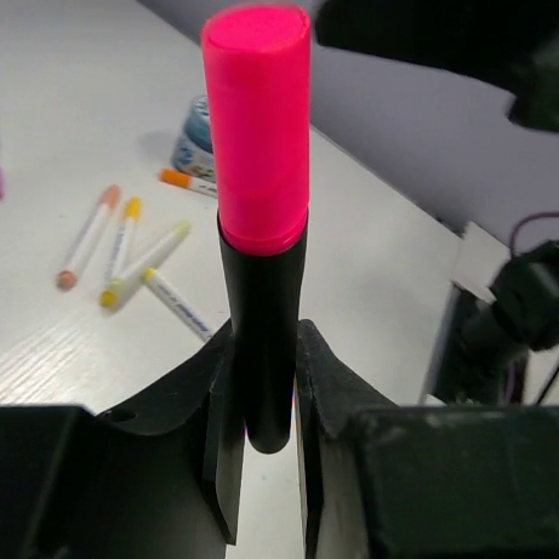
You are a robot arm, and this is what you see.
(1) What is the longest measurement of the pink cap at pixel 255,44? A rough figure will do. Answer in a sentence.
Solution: I'd say 4cm.
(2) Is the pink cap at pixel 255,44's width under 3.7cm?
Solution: Yep.
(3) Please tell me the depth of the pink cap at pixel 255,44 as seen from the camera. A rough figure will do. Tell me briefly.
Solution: Looks like 6cm.
